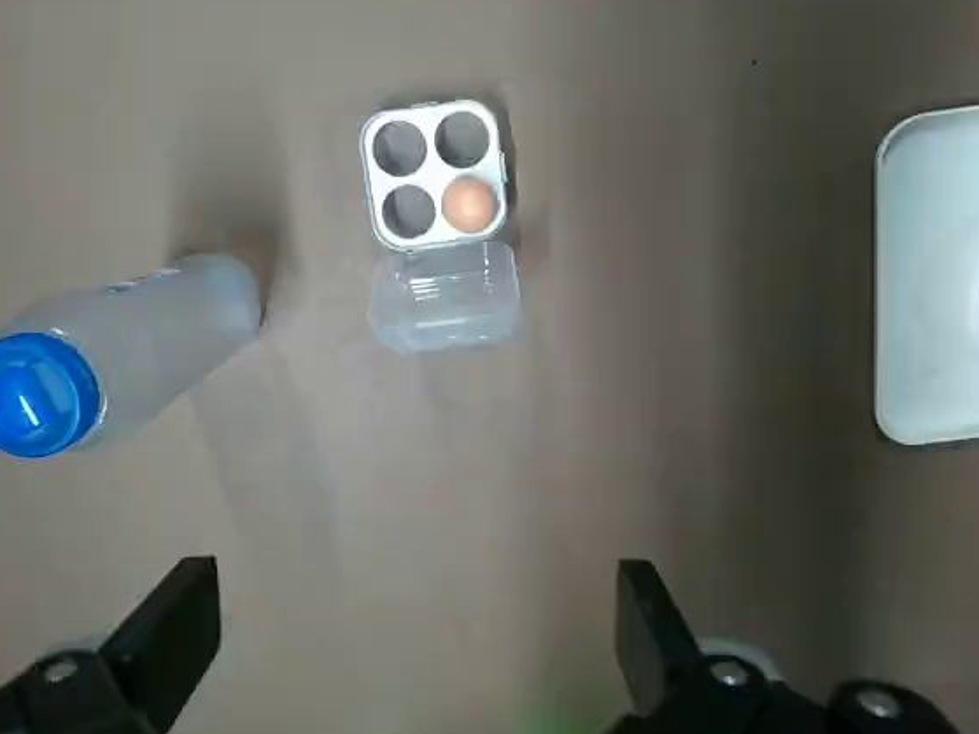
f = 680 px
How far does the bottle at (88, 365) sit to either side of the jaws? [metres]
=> Probably 0.179 m left.
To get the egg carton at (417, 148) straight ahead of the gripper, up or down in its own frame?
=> You'd move up.
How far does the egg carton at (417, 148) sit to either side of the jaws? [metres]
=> Probably 0.029 m left.
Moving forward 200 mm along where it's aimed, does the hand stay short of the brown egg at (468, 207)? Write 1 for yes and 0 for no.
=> 1
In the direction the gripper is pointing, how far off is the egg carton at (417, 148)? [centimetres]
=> Around 37.8 cm to go.
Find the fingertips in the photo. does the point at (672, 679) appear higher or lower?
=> The point at (672, 679) is lower in the photo.
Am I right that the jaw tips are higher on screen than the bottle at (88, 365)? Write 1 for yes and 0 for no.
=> 0.
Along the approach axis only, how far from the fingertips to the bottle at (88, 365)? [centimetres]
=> It's 18.1 cm.
